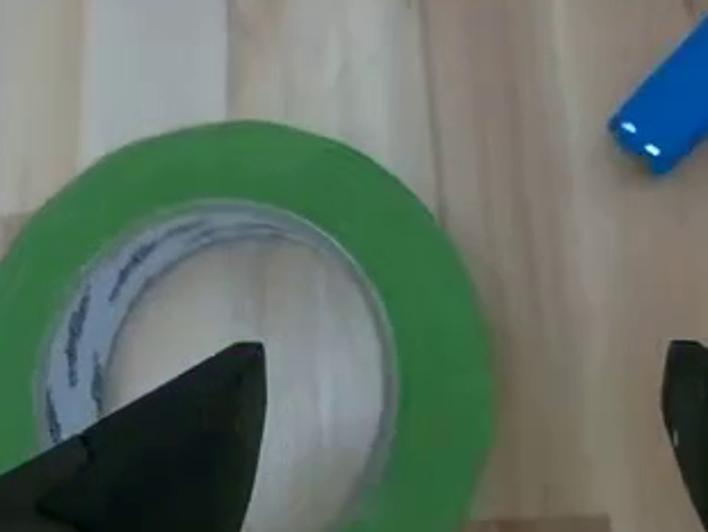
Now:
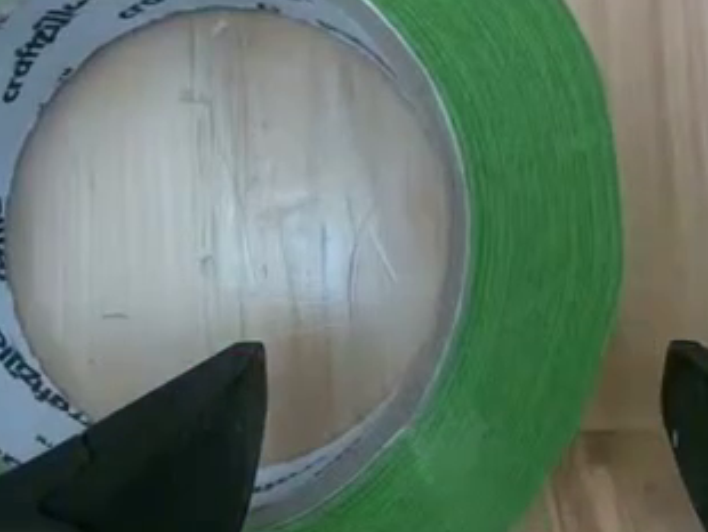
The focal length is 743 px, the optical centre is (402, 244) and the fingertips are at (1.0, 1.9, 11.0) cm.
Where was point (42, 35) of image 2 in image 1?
[135, 259]
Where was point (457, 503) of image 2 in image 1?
out of view
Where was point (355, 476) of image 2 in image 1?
out of view
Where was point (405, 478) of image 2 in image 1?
out of view
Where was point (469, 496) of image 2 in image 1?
out of view
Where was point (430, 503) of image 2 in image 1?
out of view
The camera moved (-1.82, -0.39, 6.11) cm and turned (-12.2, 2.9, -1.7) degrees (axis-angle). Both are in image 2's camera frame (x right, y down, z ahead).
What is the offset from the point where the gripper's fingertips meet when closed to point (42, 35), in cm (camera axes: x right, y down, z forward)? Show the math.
Same point in image 1: (135, 259)
Lens distortion: small
Without the rotation = (135, 259) rotated by (12.2, -2.9, 1.7) degrees = (88, 89)
Disparity in y = 89 - 35 = 54 px
Pixels from centre = 89 - 244 = -155 px
Depth = (focal length × move down - pixels from centre × move ahead) / disparity = (743 × (-0.39) - (-155) × 6.11) / 54 = (-289.77 - (-947.05)) / 54 = 657.28 / 54 = 12.2 cm
Right of the camera = (x - centre x) × depth / focal length = (42 - 402) × 12.2 / 743 = -5.9 cm
Down from the camera = (y - centre y) × depth / focal length = (35 - 244) × 12.2 / 743 = -3.4 cm
Offset = (right, down, depth) - fingertips = (-5.9, -3.4, 12.2) - (1.0, 1.9, 11.0) = (-6.9, -5.3, 1.2) cm
Between the fingers? no
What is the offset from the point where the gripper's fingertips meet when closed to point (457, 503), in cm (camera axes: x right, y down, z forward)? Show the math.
Same point in image 1: out of view, so can't triangulate
Estimated depth ≈ 9.9 cm
Right of the camera = (x - centre x) × depth / focal length = (457 - 402) × 9.9 / 743 = 0.7 cm
Down from the camera = (y - centre y) × depth / focal length = (503 - 244) × 9.9 / 743 = 3.5 cm
Offset = (right, down, depth) - fingertips = (0.7, 3.5, 9.9) - (1.0, 1.9, 11.0) = (-0.3, 1.6, -1.1) cm
Between the fingers? maybe
